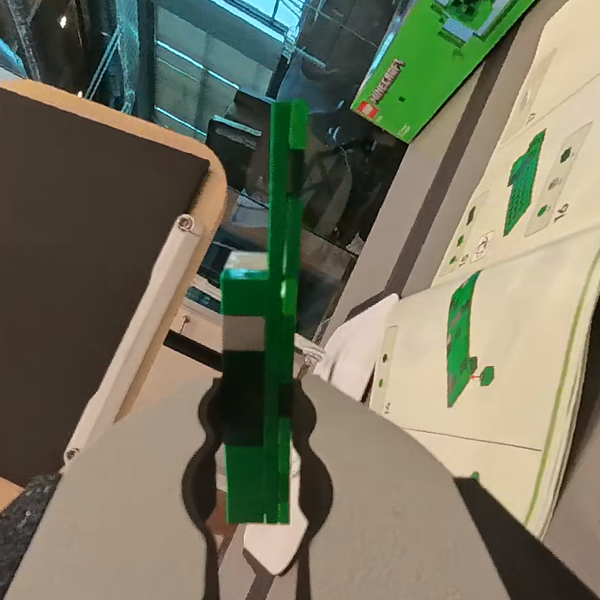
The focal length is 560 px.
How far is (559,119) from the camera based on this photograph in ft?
1.096

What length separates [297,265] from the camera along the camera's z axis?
0.121 meters

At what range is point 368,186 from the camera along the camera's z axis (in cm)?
338.5

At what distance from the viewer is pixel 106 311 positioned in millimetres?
424

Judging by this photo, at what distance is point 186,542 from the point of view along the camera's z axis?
7.5 centimetres

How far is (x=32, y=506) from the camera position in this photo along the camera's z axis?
0.260 feet

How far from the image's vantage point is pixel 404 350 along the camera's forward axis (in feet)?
1.064
